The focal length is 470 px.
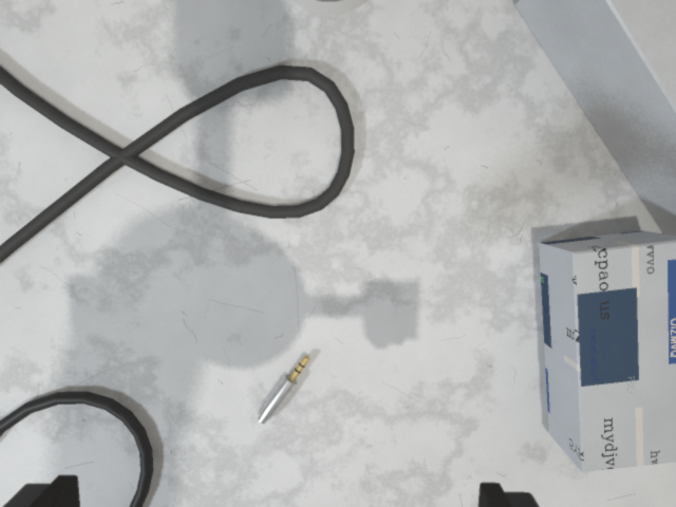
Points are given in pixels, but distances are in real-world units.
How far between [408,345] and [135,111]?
168mm

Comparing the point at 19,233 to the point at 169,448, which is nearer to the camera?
the point at 19,233

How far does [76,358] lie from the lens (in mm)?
229

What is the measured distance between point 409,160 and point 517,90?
5.7 centimetres

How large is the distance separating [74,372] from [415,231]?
0.591ft

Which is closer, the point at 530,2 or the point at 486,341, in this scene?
the point at 530,2

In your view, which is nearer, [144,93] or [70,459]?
[144,93]

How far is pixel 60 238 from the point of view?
0.22 m

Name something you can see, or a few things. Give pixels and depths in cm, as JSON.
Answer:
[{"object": "plug", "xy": [281, 392], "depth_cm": 22.4}, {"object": "box", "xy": [611, 348], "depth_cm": 19.5}]

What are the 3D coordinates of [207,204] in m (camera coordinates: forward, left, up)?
(0.218, 0.061, 0.023)

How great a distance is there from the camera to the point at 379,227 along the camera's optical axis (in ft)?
0.72

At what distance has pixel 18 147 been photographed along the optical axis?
21.4cm

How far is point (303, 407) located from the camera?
0.23 metres

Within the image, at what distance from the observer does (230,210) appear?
219mm

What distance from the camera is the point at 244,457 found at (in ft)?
0.78

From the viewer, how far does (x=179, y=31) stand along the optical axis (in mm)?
207

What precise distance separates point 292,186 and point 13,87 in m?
0.13

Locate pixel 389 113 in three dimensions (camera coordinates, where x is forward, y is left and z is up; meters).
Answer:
(0.213, -0.023, 0.064)
